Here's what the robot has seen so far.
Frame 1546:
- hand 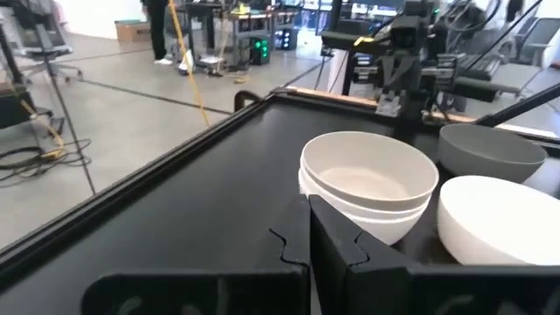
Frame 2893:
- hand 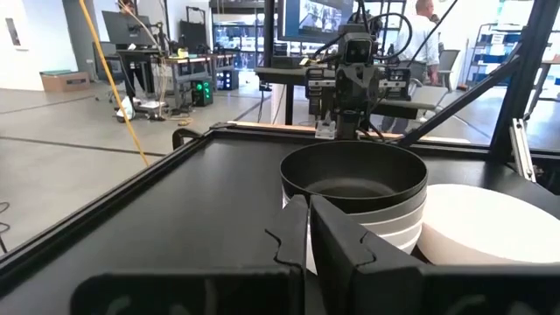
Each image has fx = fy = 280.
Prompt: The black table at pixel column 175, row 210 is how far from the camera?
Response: Approximately 0.43 m.

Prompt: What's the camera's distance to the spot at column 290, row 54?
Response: Somewhere near 1.31 m.

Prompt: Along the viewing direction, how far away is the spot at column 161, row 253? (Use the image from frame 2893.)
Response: I'd say 0.34 m.

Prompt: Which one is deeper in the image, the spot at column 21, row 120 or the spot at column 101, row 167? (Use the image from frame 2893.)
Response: Probably the spot at column 21, row 120.

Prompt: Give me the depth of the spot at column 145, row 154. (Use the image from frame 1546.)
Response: Its depth is about 2.26 m.

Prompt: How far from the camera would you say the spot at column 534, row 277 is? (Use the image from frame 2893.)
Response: Looks like 0.03 m.

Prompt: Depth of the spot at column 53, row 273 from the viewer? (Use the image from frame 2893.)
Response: That's 0.31 m.

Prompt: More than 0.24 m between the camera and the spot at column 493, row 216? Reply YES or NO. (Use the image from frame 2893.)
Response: YES

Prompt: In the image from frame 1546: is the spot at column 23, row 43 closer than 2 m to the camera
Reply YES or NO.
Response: NO

